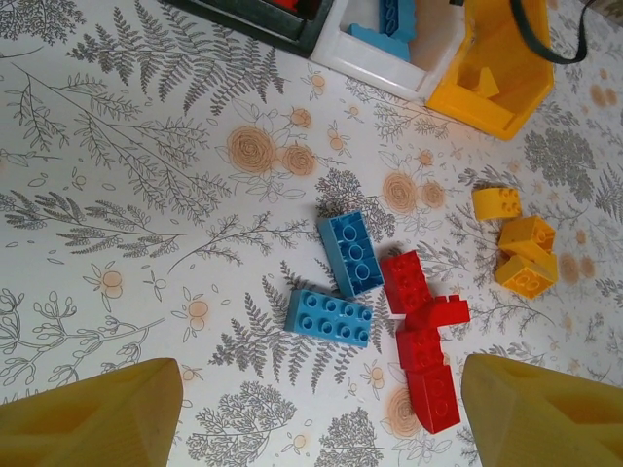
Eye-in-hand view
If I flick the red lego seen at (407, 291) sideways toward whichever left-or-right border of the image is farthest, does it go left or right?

left

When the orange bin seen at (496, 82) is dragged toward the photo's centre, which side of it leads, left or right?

left

